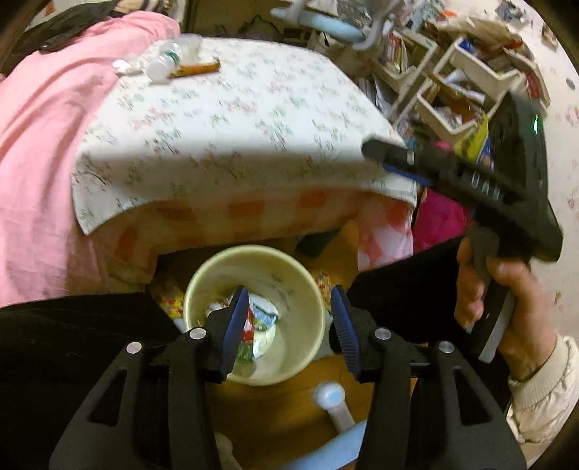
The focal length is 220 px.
- Depth to the yellow bin at (203, 286), please. Measure in inches. Format: JSON
- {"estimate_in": 13.0}
- How far from the camera would you say the surface at (340, 137) is? Measure in inches. Format: JSON
- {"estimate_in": 10.6}
- Tell me how far into the scene the surface at (279, 101) sits, measured from the camera. Measure in inches. Format: JSON
- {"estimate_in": 11.1}
- Which is the more faraway one, the surface at (472, 270) or the surface at (210, 187)? Format: JSON
- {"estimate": "surface at (210, 187)"}
